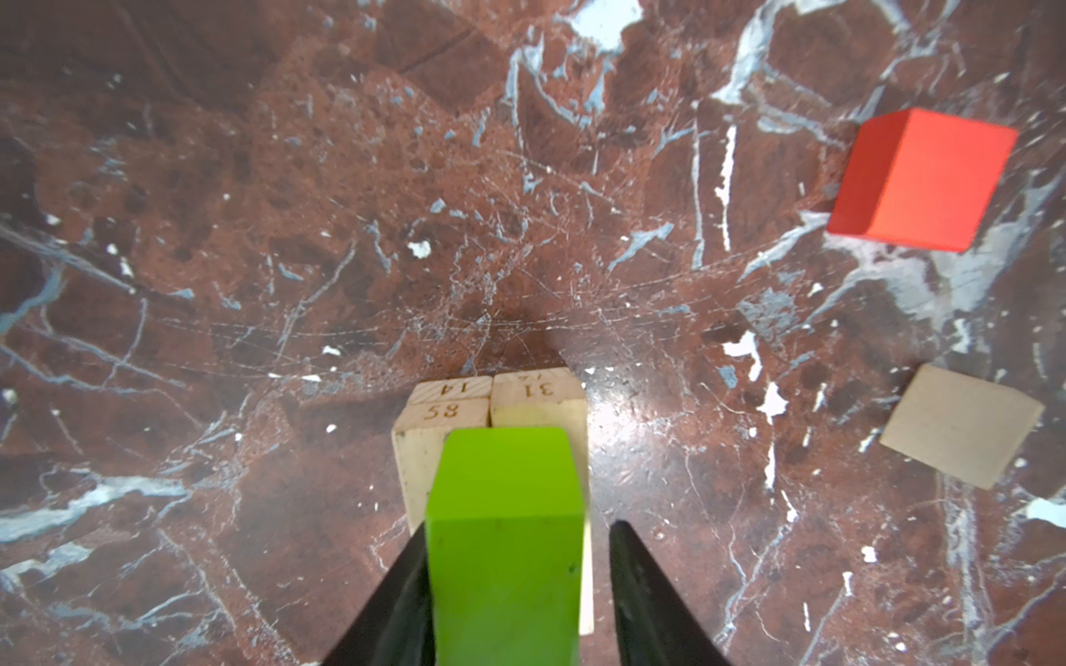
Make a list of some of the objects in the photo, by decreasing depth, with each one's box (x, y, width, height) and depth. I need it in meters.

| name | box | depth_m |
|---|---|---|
| wooden block | [407, 376, 86, 29] | 0.114 |
| red block | [827, 109, 191, 144] | 0.098 |
| wooden block | [491, 367, 103, 268] | 0.097 |
| wooden block | [391, 397, 98, 137] | 0.095 |

